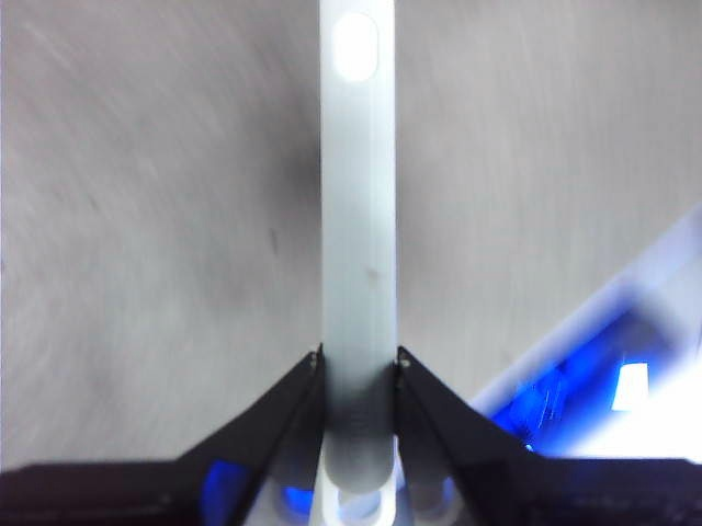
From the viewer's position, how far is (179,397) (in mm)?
302

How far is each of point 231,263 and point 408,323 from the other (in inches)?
4.57

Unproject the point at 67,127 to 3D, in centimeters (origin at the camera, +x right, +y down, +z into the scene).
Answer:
(-19.7, -9.2, 33.7)

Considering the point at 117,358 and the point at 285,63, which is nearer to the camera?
the point at 117,358

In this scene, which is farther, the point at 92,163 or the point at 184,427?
the point at 92,163

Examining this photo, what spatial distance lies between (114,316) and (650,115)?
351 millimetres

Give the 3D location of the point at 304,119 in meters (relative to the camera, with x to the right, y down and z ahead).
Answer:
(-0.036, -0.093, 0.322)

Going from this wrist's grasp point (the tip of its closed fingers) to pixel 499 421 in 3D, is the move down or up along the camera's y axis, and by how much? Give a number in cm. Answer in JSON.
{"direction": "down", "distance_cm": 6.3}

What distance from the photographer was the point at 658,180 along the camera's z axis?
29.7 centimetres

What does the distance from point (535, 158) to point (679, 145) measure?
84 millimetres

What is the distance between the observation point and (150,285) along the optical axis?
0.314m

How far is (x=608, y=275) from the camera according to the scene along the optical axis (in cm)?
29.2

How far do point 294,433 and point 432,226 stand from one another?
22.6cm

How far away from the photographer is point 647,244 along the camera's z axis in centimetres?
29.2

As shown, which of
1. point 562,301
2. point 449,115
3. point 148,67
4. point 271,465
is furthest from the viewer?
point 148,67

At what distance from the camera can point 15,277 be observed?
32.3 centimetres

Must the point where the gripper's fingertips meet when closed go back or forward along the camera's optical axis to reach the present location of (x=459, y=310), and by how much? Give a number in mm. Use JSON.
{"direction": "forward", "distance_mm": 164}

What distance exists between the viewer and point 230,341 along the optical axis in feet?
1.000

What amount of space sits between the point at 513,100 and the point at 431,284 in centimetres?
12.6

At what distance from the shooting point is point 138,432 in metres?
0.300

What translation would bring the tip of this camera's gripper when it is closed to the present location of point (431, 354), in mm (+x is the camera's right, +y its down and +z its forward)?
(43, 27, 161)

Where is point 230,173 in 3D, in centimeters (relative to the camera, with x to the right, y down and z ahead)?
(-8.3, -5.8, 32.1)

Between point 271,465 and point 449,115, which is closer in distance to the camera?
point 271,465

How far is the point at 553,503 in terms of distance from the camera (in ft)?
0.171

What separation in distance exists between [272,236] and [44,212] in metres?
0.154

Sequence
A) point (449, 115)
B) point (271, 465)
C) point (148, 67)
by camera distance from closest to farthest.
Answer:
1. point (271, 465)
2. point (449, 115)
3. point (148, 67)

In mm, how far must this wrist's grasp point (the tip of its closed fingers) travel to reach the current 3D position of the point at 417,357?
168
